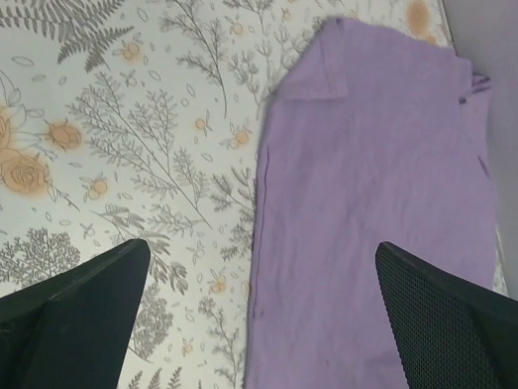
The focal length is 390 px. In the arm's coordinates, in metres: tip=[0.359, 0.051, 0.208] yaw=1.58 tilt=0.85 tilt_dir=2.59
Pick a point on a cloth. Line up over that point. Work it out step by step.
Cloth: at (370, 159)
Where the gripper would land: (136, 184)
Error right in the image ~ 0.264 m
Error up in the image ~ 0.012 m
Image right, in the arm's axes = (cos(yaw), sin(yaw)) = (cos(1.58), sin(1.58)) = (-0.009, 1.000)
Image up, in the arm's axes = (-sin(yaw), cos(yaw)) = (-1.000, -0.009)
Move = error right * image right + error up * image up = 0.264 * (-0.009, 1.000) + 0.012 * (-1.000, -0.009) = (-0.014, 0.264) m
New position = tip + move = (0.359, 0.051) + (-0.014, 0.264) = (0.345, 0.315) m
Distance to move = sqrt((-0.014)**2 + 0.264**2) = 0.264 m
Lined up before the move (within 0.02 m)? 0.264 >= 0.02, so no
